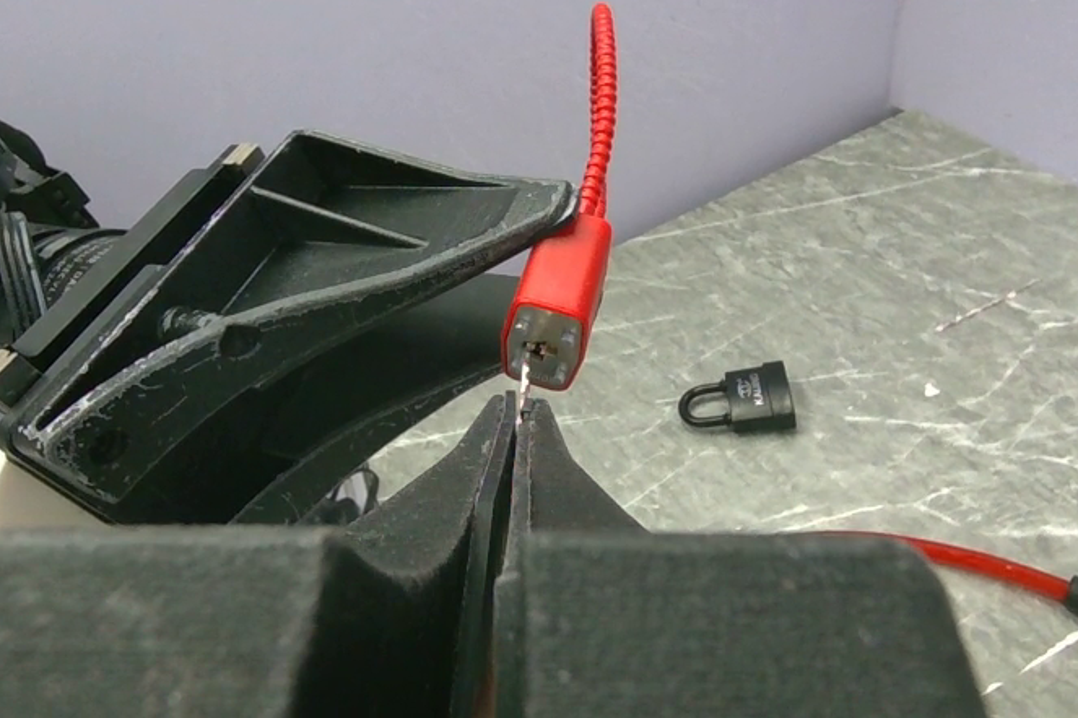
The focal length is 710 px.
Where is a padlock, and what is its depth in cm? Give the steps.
Position in the image: (755, 390)
Opposite edges: (679, 416), (789, 394)
Apparent size = sqrt((789 - 679)^2 + (416 - 394)^2) = 112 px
Actual size ≈ 8.8 cm
Depth = focal length * actual size / apparent size = 710 * 8.8 / 112 = 55.8 cm
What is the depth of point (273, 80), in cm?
57.0
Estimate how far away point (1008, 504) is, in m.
0.469
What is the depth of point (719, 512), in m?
0.518
